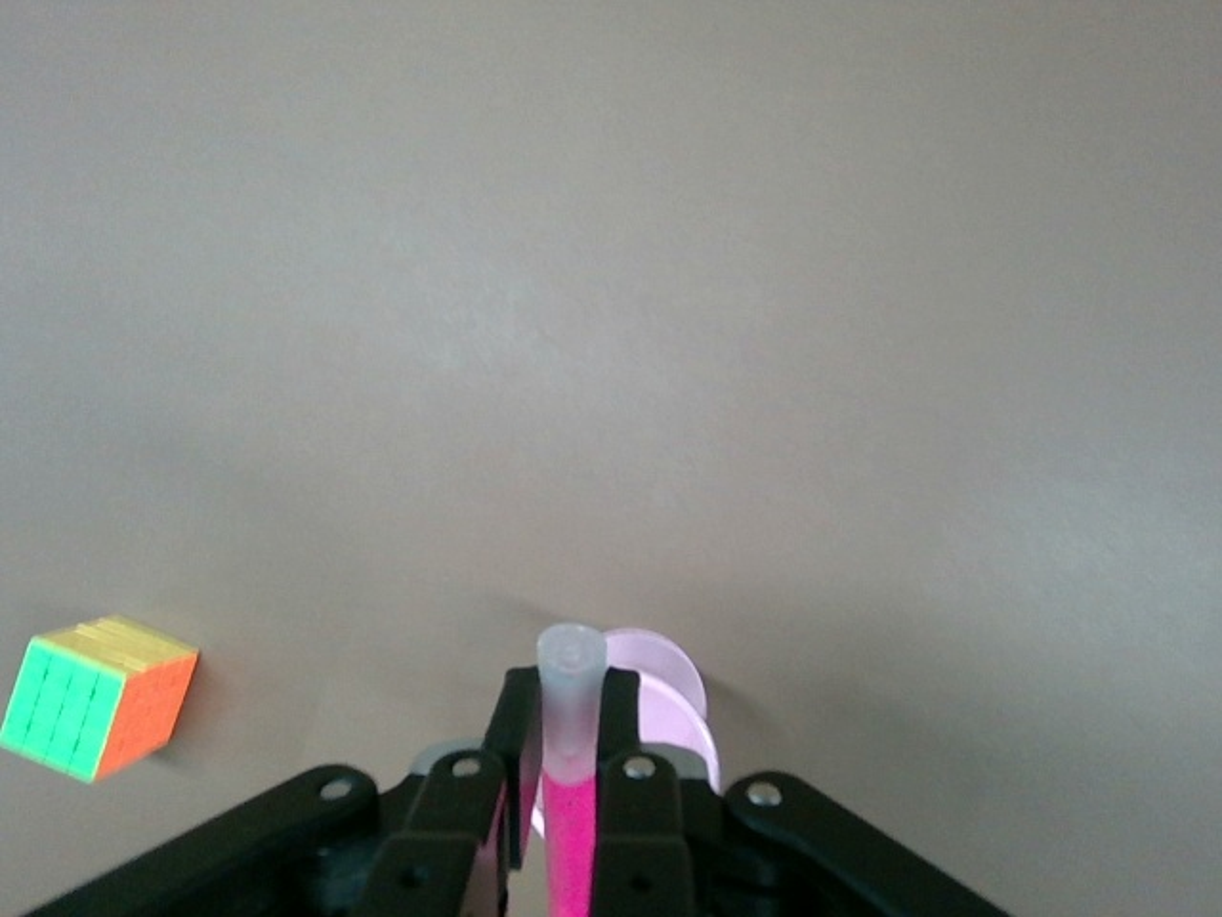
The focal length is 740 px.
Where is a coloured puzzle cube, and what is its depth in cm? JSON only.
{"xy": [98, 694], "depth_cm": 38.9}
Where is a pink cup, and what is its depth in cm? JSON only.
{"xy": [667, 690], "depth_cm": 32.3}
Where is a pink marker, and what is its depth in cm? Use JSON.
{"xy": [569, 803], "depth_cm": 16.9}
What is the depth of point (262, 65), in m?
0.45
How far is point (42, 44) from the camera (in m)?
0.46
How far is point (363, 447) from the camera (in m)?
0.44
